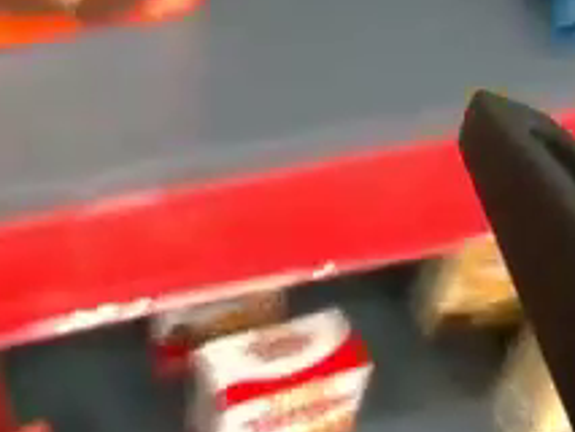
Prompt: Are the camera and pixel column 136, row 79 separated by more than 10 cm? Return a boolean.
Response: True

Prompt: How far does pixel column 462, row 376 sit from pixel column 260, row 112? Tell me briefly.
Response: ~47.8 cm

Prompt: which is nearer, pixel column 206, row 284 or pixel column 462, row 376
Tell me briefly.
Response: pixel column 206, row 284

Prompt: camera distance: pixel column 6, row 139 less than pixel column 560, row 282? Return a boolean.
Response: False

Prompt: What's the camera's distance to pixel column 220, row 241? Tell me briefly.
Response: 30.1 cm.

Prompt: For this image, determine the depth of pixel column 260, row 112. Tell me briefly.
Response: Around 31.0 cm.

